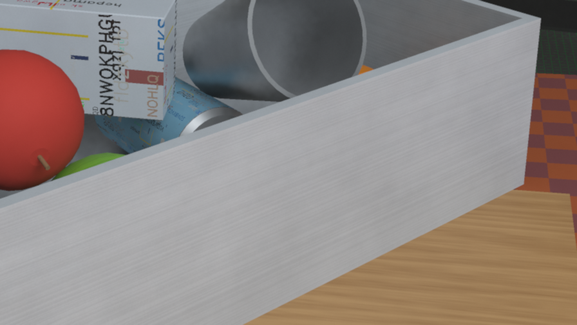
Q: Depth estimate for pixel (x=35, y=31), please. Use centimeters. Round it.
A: 53 cm
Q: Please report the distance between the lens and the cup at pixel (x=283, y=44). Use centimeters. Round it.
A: 60 cm
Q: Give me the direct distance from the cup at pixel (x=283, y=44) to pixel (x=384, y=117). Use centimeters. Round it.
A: 13 cm
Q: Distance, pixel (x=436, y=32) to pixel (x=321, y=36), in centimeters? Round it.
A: 10 cm
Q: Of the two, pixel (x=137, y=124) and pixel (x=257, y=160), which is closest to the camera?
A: pixel (x=257, y=160)
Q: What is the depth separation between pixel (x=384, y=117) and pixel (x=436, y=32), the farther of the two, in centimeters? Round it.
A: 12 cm
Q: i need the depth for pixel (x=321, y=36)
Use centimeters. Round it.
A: 57 cm
